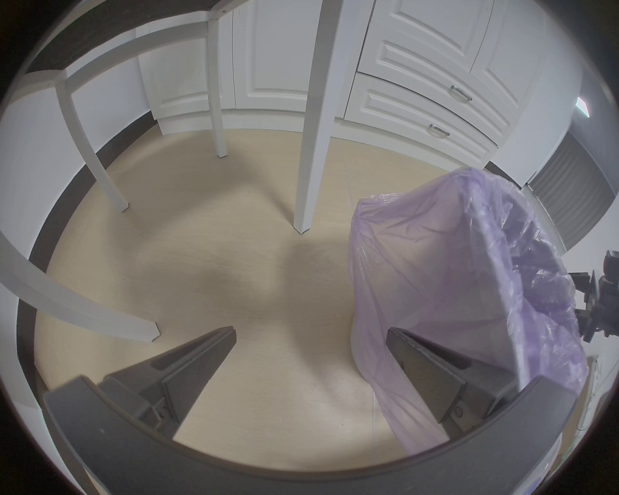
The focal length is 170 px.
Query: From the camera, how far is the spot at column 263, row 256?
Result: 29.2 cm
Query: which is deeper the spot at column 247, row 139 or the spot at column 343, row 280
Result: the spot at column 247, row 139
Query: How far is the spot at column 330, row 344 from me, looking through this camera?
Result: 23.2 cm
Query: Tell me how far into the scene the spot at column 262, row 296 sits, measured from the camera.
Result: 25.5 cm
